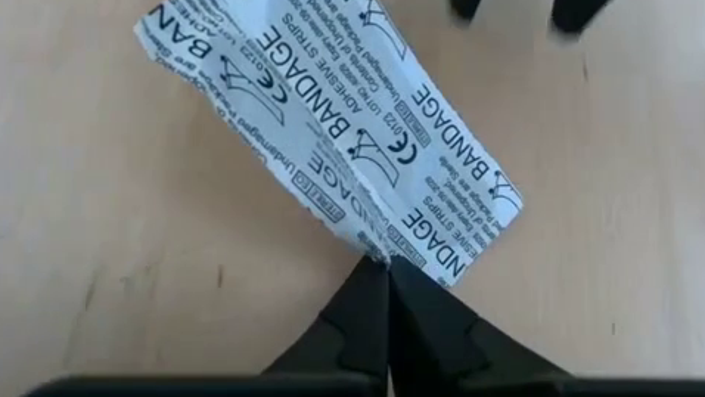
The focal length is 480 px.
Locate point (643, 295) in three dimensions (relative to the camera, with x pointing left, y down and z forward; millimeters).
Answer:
(-83, 28, 138)

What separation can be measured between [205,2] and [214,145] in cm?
3.3

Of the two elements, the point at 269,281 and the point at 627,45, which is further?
the point at 627,45

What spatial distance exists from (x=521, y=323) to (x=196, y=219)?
0.083m

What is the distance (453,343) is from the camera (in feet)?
0.221

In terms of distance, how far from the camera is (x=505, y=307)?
0.122 metres

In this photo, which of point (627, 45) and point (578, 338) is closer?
point (578, 338)

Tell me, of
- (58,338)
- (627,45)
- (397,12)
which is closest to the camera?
(58,338)

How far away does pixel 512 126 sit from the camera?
0.456ft

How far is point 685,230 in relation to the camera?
15.1 cm

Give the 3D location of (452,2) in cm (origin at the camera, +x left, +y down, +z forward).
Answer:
(-2.6, -5.2, 12.7)

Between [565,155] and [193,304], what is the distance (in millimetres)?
111

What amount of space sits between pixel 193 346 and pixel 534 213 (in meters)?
0.094

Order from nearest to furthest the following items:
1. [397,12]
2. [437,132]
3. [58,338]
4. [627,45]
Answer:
[58,338] → [437,132] → [397,12] → [627,45]

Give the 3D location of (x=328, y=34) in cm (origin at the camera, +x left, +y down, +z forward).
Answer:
(0.5, -3.3, 9.6)

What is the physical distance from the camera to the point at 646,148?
0.155m

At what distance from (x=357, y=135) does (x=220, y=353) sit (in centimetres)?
5.3

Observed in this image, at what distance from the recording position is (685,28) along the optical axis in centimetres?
18.0

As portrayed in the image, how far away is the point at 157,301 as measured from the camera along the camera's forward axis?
9.5 cm

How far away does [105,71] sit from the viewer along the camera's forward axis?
10.4 centimetres

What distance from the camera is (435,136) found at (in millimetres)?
111

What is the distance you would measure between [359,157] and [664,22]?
0.480 feet

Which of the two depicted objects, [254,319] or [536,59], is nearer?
[254,319]
